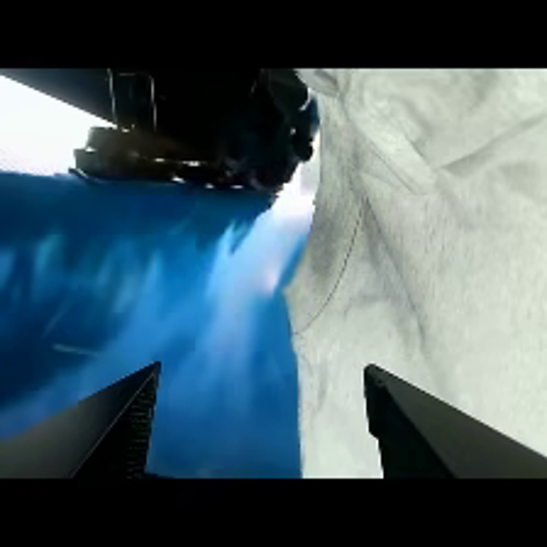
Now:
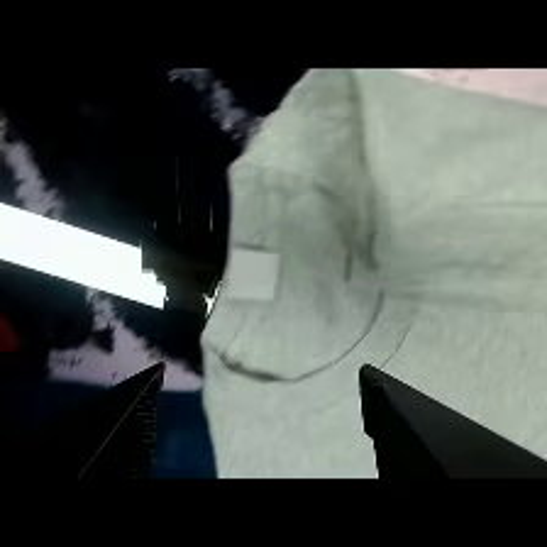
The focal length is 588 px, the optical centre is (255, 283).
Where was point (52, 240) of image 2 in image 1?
out of view
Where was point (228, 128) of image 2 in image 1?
out of view
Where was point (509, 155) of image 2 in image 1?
out of view
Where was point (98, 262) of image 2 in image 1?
out of view
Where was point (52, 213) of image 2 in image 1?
out of view
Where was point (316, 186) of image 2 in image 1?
out of view
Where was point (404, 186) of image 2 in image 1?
out of view
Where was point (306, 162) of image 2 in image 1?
out of view
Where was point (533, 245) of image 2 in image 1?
out of view
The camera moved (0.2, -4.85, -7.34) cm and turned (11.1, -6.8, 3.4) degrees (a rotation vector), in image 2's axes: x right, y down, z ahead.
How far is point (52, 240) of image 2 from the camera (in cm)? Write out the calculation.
Match in image 1: out of view, so can't triangulate
Estimated depth ≈ 34.4 cm
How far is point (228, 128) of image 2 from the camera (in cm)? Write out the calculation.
Match in image 1: out of view, so can't triangulate
Estimated depth ≈ 34.3 cm
